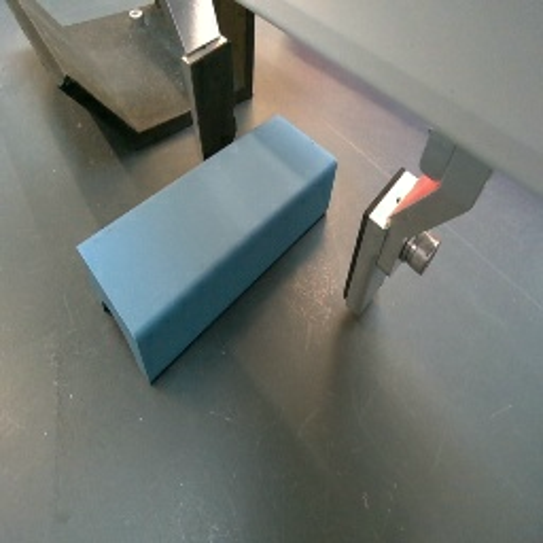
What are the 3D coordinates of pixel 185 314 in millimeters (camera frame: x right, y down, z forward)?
(-26, 11, 109)

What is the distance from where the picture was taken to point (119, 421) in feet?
0.349

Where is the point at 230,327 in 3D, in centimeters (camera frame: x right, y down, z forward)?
(-1.3, 1.6, 12.6)

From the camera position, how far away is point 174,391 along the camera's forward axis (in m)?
0.113

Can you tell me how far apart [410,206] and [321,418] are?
59mm

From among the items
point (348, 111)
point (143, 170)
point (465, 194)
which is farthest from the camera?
point (348, 111)

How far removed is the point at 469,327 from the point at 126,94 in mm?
197

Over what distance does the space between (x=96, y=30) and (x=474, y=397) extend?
0.273m

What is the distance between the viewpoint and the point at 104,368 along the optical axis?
4.52 inches

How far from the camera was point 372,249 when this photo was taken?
4.62 inches

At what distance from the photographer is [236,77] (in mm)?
206

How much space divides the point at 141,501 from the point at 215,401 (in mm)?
30

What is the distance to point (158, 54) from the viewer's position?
0.216 metres

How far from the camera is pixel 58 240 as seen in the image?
14.2 cm

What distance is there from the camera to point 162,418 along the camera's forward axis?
108 mm

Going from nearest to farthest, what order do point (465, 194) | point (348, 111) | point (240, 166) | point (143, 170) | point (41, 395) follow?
point (465, 194)
point (41, 395)
point (240, 166)
point (143, 170)
point (348, 111)

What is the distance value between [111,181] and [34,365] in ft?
0.250

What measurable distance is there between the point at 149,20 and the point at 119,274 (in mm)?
197

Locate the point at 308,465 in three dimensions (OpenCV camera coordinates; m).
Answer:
(0.014, 0.046, 0.104)

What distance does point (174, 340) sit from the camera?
4.36 inches

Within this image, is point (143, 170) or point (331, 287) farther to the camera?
point (143, 170)

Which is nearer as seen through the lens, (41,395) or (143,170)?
(41,395)

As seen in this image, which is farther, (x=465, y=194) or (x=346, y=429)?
(x=346, y=429)
